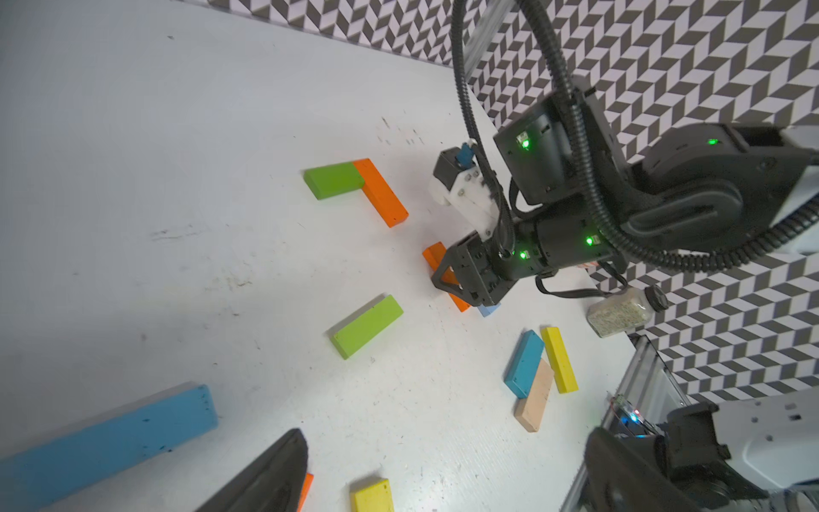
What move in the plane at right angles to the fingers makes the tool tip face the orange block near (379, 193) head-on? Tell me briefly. Translate 68 mm to the left and 9 mm up.
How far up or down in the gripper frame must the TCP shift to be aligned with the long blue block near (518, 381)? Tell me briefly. The gripper should go 184 mm down.
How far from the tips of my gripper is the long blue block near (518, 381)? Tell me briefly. The gap is 291 mm.
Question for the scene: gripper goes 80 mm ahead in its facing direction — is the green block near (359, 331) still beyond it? yes
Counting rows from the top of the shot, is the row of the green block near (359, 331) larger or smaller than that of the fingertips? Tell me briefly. The row number is smaller for the green block near (359, 331).
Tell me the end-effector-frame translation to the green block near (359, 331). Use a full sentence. Move 73 mm to the left, 87 mm down and 164 mm forward.
